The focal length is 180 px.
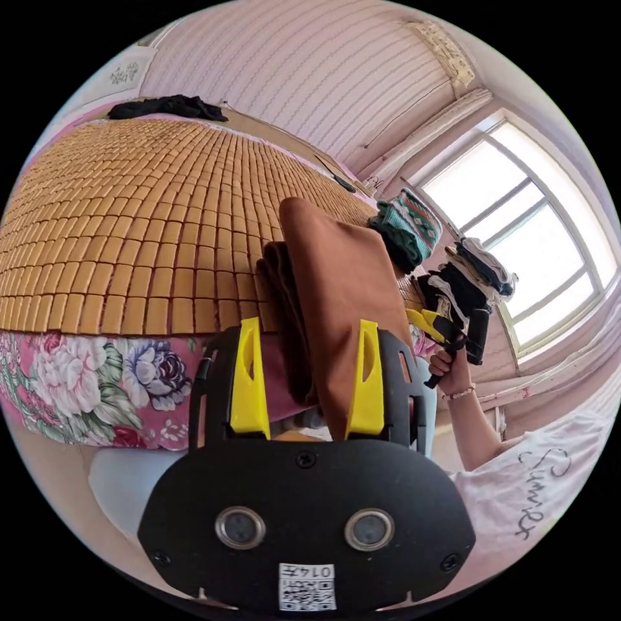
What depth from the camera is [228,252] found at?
0.771 feet

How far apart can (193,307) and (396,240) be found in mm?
696

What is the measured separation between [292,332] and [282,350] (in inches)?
1.09

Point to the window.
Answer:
[517,239]

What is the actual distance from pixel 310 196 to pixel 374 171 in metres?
1.803

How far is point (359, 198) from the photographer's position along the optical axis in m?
1.029

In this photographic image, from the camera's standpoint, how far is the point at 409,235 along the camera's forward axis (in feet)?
1.913

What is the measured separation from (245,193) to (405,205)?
0.671 m

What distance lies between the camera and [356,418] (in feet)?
0.209

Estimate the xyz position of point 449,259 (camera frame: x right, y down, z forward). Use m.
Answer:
(0.609, -0.258, 0.661)

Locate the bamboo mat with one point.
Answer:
(149,213)

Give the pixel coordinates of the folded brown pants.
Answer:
(336, 284)

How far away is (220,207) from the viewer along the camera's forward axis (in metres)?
0.263

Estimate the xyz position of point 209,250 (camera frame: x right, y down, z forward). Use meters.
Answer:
(-0.141, -0.090, 0.216)

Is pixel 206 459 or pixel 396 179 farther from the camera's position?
pixel 396 179

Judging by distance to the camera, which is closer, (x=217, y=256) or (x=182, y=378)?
(x=182, y=378)

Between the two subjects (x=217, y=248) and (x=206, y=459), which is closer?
(x=206, y=459)

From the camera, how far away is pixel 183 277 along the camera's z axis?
179mm

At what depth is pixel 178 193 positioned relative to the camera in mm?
218

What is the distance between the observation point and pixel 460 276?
599 mm
